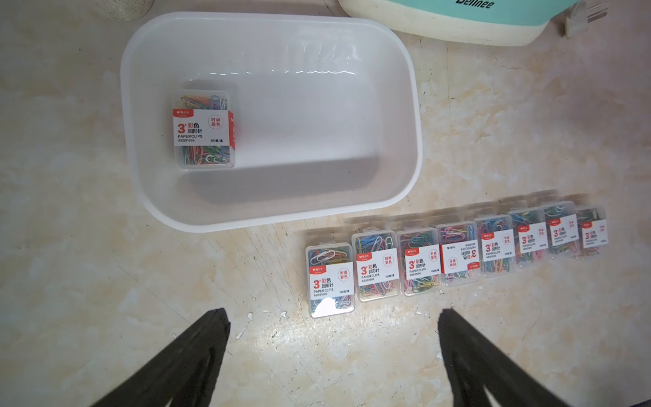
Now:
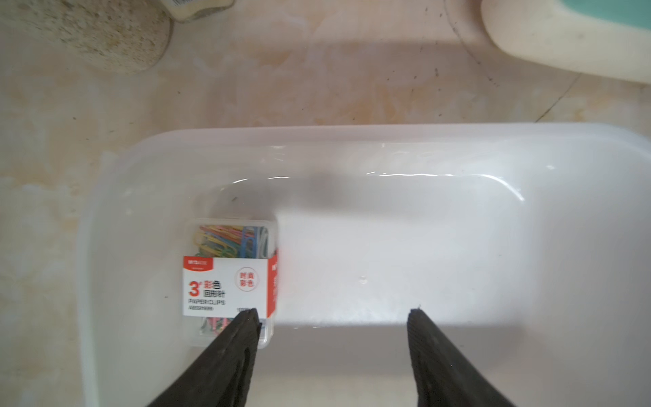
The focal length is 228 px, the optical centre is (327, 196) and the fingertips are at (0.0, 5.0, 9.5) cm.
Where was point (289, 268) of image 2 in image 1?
[242, 129]
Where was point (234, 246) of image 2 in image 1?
[205, 106]
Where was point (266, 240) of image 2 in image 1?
[226, 104]
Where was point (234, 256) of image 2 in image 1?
[206, 109]
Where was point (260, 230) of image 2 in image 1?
[222, 99]
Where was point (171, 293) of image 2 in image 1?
[164, 133]
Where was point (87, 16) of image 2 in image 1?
out of view
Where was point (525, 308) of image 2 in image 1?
[379, 147]
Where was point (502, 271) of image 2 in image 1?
[364, 126]
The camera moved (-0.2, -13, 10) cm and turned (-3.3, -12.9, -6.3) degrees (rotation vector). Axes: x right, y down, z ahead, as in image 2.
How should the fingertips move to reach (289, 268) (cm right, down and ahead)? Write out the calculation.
Match in image 1: (242, 129)
Lens distortion: small, but non-square pixels can throw off triangulation
Depth ~ 15.1 cm
Right of the camera ~ -2.5 cm
Down from the camera ~ 4.5 cm
From the fingertips = (right, down, depth) - fingertips = (-2.5, 4.5, 15.1) - (0.0, 5.0, 9.5) = (-2.5, -0.5, 5.6) cm
Would the fingertips close on that exact spot? no
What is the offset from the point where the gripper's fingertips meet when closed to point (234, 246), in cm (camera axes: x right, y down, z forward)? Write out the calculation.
Match in image 1: (205, 106)
Lens distortion: small, but non-square pixels can throw off triangulation
Depth ~ 12.9 cm
Right of the camera ~ -5.3 cm
Down from the camera ~ 2.6 cm
From the fingertips = (right, down, depth) - fingertips = (-5.3, 2.6, 12.9) - (0.0, 5.0, 9.5) = (-5.3, -2.4, 3.4) cm
Would the fingertips close on that exact spot? no
